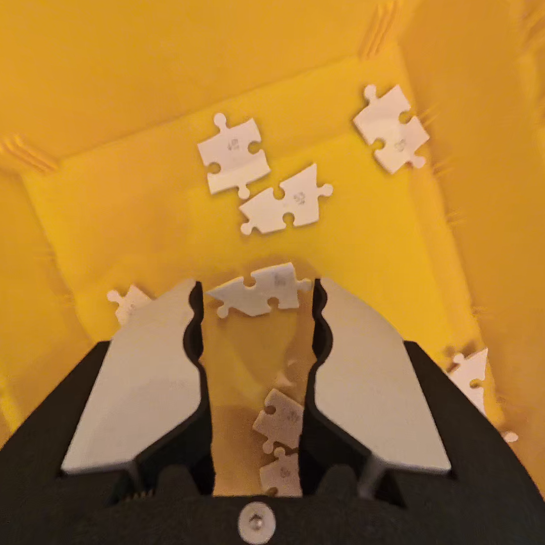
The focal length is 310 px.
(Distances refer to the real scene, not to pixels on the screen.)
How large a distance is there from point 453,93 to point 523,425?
0.151 m

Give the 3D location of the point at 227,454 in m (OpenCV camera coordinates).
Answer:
(-0.023, 0.092, 0.148)

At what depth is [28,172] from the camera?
0.474ft

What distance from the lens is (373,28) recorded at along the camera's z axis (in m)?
0.139

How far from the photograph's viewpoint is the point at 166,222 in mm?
149

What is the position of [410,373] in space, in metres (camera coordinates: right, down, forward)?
(0.035, 0.027, 0.080)

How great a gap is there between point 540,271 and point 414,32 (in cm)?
11.0

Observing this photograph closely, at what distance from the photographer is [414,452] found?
0.198 ft

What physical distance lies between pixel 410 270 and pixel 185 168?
11.6cm

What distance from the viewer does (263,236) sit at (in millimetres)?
151

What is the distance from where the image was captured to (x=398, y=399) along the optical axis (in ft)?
0.237

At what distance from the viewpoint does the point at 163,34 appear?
0.108 meters

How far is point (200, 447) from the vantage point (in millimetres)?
69

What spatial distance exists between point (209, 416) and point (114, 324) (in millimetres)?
99

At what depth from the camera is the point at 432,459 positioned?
59mm

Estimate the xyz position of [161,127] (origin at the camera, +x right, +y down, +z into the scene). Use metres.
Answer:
(-0.051, -0.064, 0.149)
